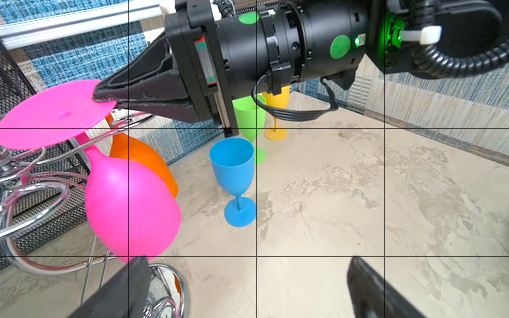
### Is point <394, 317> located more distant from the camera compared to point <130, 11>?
No

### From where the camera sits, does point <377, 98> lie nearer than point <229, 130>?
No

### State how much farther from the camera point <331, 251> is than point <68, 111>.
28.9 centimeters

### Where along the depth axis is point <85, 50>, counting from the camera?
42.6 centimeters

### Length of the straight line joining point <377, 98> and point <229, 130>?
73.9 centimeters

